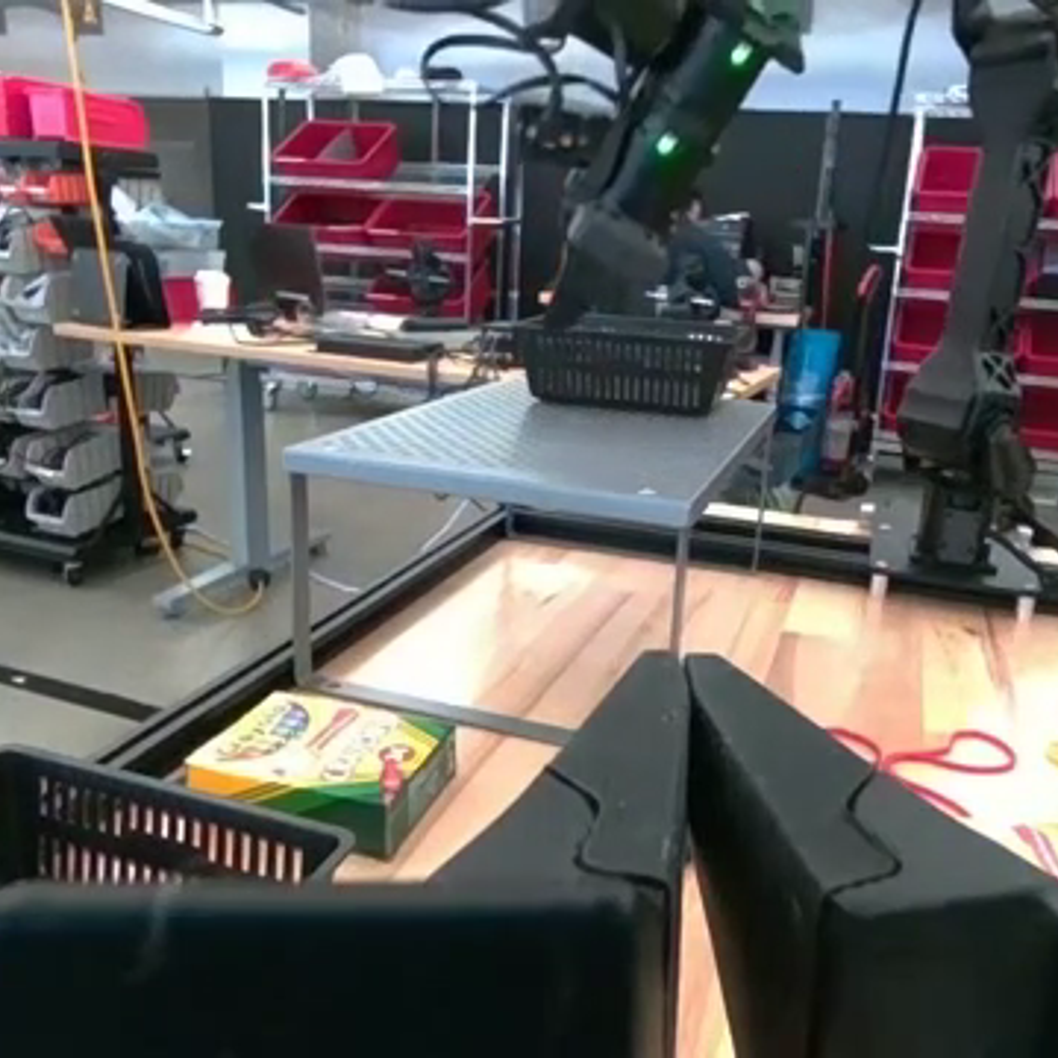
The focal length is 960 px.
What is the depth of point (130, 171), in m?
2.461
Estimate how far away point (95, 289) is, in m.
2.452
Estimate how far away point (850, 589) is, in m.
0.738
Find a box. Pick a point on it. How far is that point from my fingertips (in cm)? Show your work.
Where the fingertips would meet: at (686, 705), depth ≈ 11.0 cm
Box: at (339, 762), depth ≈ 41.1 cm
Forward = object depth - fingertip depth = 41.1 - 11.0 = 30.1 cm
Right of the fingertips ≈ -12.2 cm
Down from the fingertips ≈ 7.8 cm
Straight-line distance = √(forward² + right² + down²) = √(30.1² + (-12.2)² + 7.8²) = 33.4 cm
